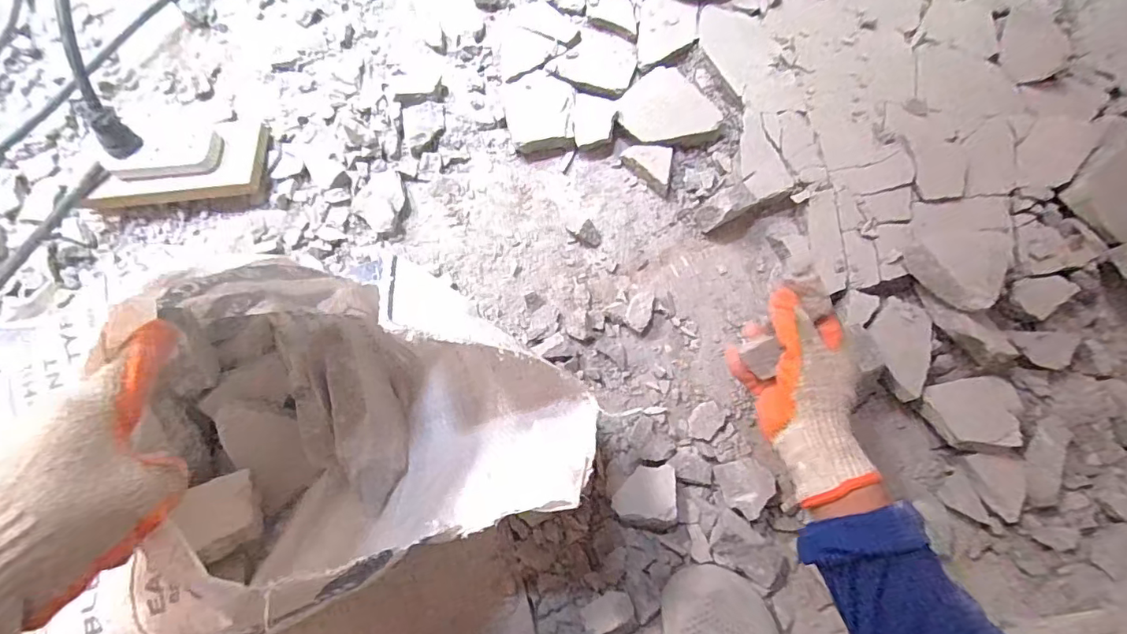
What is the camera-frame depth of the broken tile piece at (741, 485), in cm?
54.1
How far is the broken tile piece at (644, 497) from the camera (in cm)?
54.0
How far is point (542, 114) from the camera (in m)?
0.643
